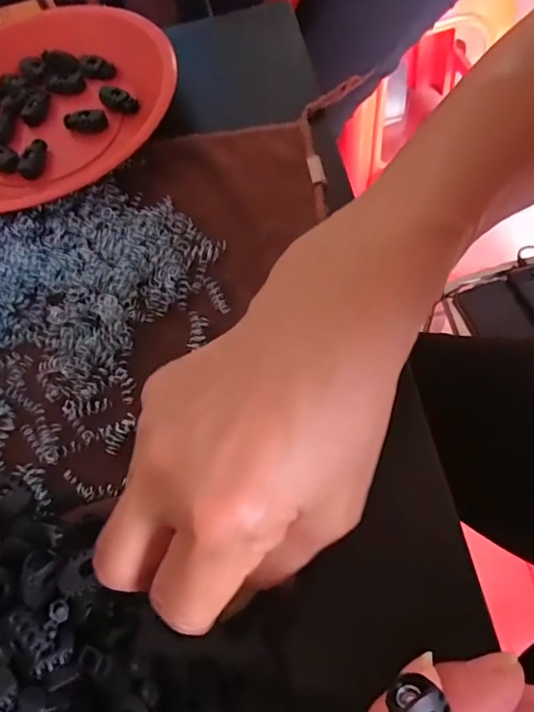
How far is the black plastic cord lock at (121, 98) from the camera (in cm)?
36.7
